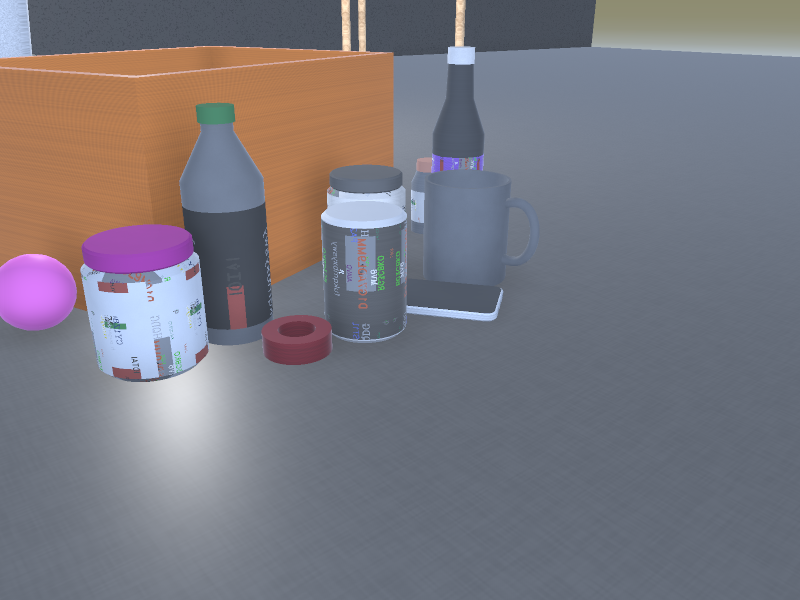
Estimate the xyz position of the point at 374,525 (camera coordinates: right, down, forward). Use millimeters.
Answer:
(-14, 128, 398)

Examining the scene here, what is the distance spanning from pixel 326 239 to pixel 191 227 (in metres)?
0.11

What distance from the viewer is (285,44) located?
382.7 cm

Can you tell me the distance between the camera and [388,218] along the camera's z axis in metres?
0.58

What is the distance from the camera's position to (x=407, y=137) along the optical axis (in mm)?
1596

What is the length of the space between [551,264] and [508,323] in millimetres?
179

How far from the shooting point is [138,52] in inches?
34.77

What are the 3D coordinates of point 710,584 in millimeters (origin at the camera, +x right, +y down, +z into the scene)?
(158, 145, 358)

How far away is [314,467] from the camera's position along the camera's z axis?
0.45 meters

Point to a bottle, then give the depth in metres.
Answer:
(228, 229), 0.571 metres

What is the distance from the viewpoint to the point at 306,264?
0.79 meters

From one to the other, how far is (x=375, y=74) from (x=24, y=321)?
0.47 m

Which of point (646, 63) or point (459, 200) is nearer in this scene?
point (459, 200)

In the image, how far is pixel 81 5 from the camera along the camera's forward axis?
313.9 cm

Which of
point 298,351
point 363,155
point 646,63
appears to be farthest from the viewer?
point 646,63

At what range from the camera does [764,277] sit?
0.77m

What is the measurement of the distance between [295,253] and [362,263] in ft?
0.67

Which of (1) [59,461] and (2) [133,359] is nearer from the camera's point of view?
(1) [59,461]
